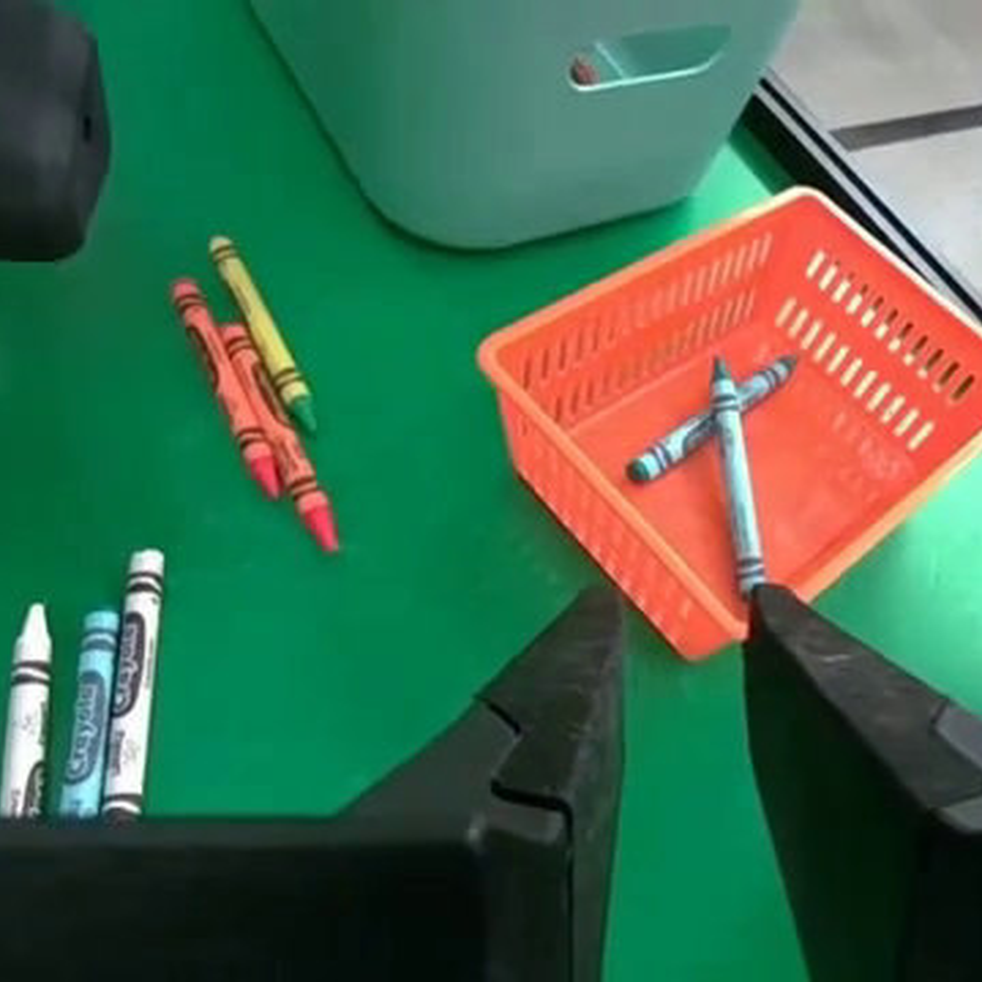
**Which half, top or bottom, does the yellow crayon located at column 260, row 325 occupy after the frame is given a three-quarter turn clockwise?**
bottom

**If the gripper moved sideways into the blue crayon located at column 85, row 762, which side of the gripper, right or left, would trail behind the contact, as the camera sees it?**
right

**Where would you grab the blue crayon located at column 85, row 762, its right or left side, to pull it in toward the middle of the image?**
right

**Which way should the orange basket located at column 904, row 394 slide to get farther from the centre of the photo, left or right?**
right

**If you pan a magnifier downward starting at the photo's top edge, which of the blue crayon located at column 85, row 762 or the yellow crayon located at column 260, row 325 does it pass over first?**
the yellow crayon

